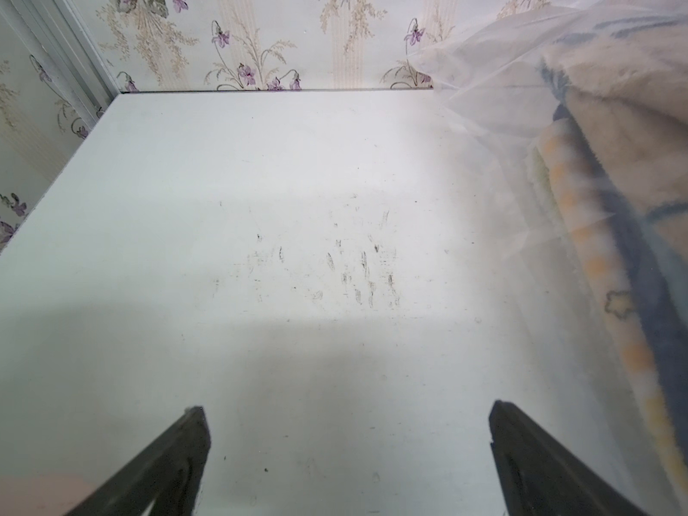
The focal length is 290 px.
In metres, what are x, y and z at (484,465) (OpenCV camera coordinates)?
(0.072, 0.099, 0.146)

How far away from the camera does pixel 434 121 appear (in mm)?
311

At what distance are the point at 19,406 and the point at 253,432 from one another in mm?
133

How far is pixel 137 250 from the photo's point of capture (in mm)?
228

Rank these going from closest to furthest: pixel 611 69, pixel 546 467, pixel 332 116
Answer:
pixel 546 467
pixel 611 69
pixel 332 116

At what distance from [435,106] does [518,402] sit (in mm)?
294

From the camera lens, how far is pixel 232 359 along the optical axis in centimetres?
18.0

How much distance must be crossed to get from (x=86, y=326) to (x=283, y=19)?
349 millimetres

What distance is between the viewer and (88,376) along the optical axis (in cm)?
17.7

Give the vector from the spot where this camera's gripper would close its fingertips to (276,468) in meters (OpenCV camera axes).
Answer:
(-0.038, 0.051, 0.054)

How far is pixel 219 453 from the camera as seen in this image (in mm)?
154

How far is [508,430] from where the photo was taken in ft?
0.28

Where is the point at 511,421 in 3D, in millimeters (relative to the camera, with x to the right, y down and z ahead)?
(50, 45, 84)

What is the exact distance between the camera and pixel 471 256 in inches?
8.45

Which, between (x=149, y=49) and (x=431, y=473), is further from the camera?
(x=149, y=49)

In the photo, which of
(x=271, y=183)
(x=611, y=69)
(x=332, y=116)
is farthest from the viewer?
(x=332, y=116)

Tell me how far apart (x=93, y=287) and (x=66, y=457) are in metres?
0.10

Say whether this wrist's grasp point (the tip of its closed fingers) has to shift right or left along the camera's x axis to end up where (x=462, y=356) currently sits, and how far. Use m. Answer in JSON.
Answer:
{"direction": "right", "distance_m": 0.069}

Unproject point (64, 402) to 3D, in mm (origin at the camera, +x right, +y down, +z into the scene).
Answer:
(-157, 76, 169)

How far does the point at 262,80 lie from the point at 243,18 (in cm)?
6.2

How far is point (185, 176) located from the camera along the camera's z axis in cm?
27.3

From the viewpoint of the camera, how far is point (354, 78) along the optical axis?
0.38 metres

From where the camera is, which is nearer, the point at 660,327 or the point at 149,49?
the point at 660,327

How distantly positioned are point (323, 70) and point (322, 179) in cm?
19.4

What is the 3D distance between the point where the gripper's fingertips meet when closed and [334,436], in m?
0.07

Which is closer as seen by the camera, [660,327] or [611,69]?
[660,327]

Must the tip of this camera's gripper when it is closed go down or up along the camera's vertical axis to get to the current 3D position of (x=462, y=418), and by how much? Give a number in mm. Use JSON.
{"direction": "down", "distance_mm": 33}
